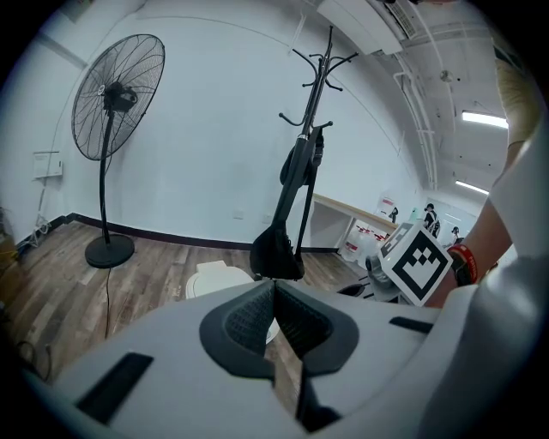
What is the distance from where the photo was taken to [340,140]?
4.399ft

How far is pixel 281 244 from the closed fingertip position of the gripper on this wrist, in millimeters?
445

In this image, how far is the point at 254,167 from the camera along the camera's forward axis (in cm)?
112.1

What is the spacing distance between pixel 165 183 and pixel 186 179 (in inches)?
7.30

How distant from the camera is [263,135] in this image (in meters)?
1.046

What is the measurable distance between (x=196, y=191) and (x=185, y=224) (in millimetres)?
318

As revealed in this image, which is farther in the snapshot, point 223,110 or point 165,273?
point 223,110

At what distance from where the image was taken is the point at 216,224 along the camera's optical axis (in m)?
1.166

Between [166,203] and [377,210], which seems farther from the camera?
[377,210]

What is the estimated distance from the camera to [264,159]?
1.128 meters

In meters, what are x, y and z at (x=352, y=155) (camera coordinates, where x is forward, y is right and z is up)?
(1.493, 1.054, 0.831)

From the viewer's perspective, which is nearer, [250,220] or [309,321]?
[309,321]

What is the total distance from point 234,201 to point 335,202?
3.005 feet

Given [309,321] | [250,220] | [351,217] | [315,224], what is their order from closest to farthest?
[309,321], [250,220], [315,224], [351,217]

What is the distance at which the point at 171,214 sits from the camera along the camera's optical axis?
983 mm

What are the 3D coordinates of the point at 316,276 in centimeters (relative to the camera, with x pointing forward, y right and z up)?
(132.2, 47.0, -64.7)

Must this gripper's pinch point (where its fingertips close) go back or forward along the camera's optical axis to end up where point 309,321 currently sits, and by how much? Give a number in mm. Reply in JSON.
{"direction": "back", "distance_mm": 46}

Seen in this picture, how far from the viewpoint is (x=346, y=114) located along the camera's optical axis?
1.248 meters

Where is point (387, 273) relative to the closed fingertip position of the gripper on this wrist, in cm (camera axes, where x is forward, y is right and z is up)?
(0.3, 12.0, -1.0)

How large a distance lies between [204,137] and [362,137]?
6.398 ft

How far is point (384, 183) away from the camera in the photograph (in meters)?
2.008

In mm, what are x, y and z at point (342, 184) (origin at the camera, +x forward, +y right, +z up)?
(1587, 909, 437)

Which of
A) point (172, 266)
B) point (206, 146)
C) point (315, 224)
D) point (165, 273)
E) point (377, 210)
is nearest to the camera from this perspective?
point (165, 273)

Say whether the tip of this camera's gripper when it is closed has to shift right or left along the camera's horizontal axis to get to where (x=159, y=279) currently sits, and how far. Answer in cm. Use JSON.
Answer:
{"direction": "left", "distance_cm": 77.8}

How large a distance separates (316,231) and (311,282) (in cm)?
70.8

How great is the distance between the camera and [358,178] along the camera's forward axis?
5.498 feet

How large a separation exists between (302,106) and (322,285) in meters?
1.816
